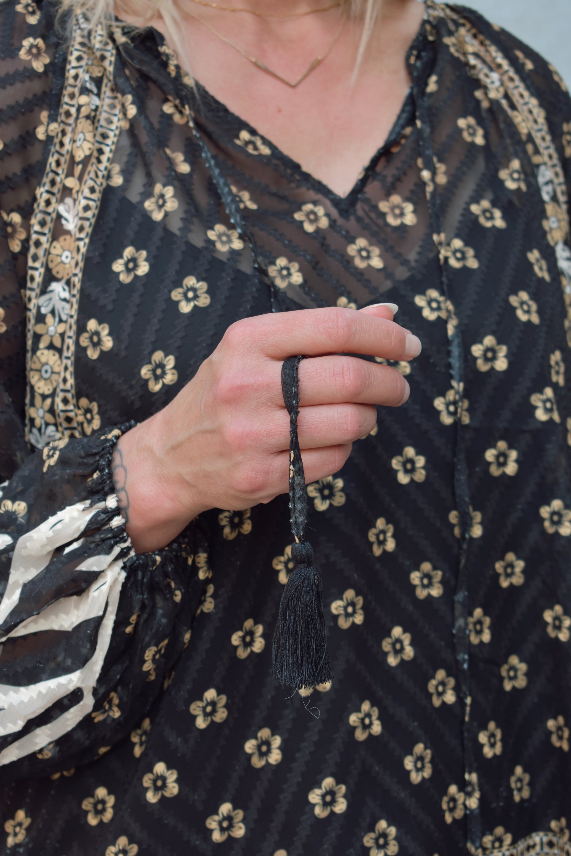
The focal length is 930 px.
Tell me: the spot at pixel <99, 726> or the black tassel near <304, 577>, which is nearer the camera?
The black tassel near <304, 577> is nearer the lens.
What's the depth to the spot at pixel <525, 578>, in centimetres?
The depth is 58.7 centimetres.
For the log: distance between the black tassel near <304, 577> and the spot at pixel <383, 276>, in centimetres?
They're about 20.4 centimetres apart.
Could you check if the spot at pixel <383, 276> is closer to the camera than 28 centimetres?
no
